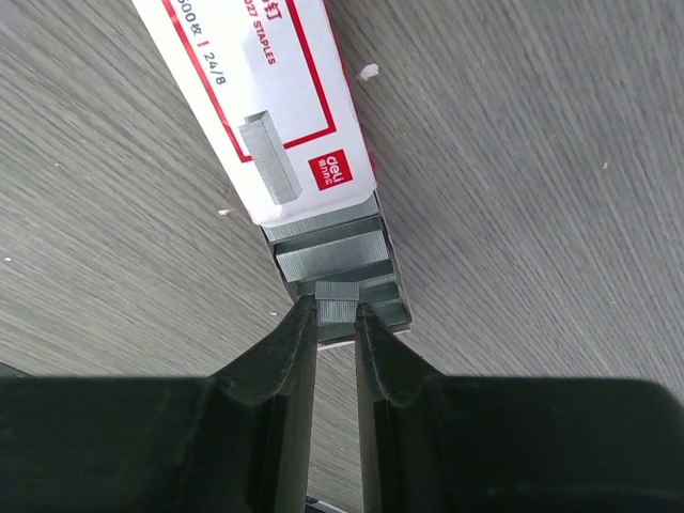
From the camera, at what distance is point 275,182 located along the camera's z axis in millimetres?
115

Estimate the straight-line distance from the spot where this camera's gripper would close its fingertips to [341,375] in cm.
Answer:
6.0

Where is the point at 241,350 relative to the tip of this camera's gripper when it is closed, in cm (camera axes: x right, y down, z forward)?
(-4.1, 2.2, 3.0)

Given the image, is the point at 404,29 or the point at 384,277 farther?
the point at 384,277

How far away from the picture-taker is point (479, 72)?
11.1cm

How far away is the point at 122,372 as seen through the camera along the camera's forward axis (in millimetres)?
185

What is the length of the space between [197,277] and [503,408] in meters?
0.136

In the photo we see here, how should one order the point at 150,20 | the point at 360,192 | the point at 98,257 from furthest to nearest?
the point at 98,257
the point at 360,192
the point at 150,20

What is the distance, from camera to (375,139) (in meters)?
0.122

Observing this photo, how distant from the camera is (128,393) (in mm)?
33

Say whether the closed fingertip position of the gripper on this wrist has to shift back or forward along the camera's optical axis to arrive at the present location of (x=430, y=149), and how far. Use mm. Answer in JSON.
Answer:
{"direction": "back", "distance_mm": 25}

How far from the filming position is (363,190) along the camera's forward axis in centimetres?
12.0

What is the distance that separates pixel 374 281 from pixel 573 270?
0.259 ft

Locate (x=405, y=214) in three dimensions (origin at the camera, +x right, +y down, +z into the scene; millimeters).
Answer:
(21, -14, 139)

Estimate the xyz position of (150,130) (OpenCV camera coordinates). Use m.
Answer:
(-0.054, -0.035, 0.116)

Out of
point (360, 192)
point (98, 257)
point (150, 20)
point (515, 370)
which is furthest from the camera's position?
point (515, 370)

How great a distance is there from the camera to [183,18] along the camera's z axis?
8.9 cm

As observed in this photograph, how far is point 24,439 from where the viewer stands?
3.1 centimetres

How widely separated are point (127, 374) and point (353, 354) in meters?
0.101

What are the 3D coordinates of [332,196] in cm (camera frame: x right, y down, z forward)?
(-0.3, -1.7, 12.0)

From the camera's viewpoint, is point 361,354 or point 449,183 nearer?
point 361,354

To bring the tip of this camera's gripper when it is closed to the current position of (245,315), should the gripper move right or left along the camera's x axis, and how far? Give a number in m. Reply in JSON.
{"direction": "left", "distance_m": 0.036}

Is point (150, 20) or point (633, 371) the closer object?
point (150, 20)

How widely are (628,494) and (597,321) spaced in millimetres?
176

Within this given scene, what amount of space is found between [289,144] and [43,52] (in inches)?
2.52

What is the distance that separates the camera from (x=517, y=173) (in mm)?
132

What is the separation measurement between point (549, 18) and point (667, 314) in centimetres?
14.5
